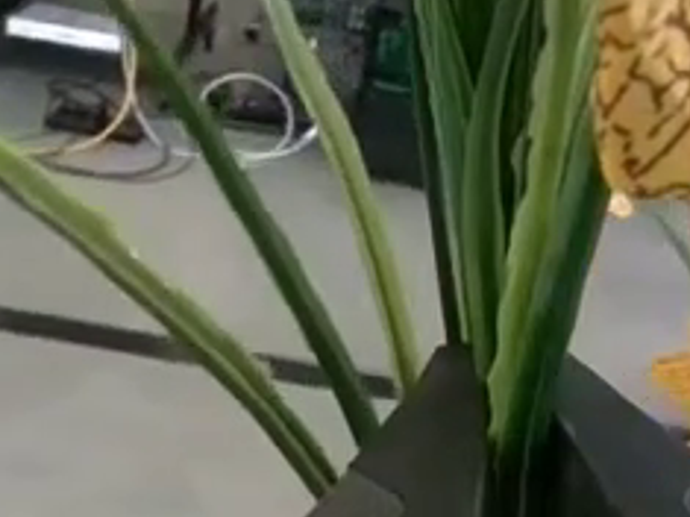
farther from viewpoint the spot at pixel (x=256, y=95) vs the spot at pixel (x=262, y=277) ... the spot at pixel (x=256, y=95)
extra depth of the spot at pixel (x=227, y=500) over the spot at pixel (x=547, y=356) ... 4.8 ft
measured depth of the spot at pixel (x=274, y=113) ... 9.4 ft
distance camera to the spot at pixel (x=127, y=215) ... 7.4 ft
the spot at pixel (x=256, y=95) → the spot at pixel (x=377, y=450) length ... 9.4 ft
